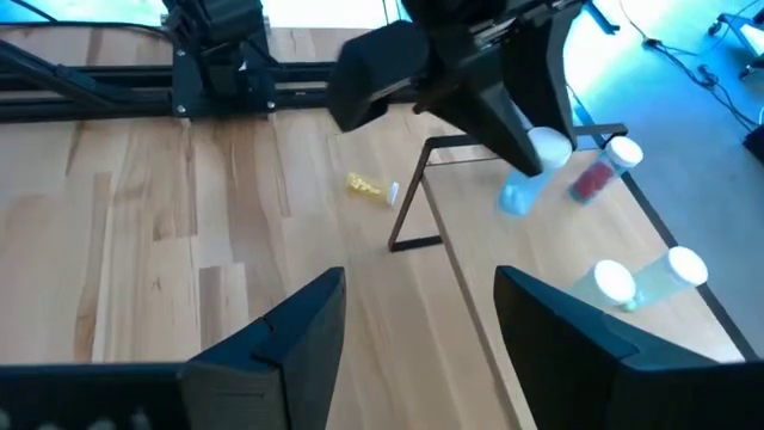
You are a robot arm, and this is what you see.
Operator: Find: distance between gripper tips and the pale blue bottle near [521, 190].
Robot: 215 mm.
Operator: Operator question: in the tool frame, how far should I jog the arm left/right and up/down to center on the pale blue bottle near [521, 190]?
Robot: Move the gripper 92 mm right and 31 mm down.
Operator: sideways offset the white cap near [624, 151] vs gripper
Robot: For the white cap near [624, 151]: 172 mm right.
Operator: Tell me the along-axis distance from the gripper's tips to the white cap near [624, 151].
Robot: Roughly 201 mm ahead of the tips.
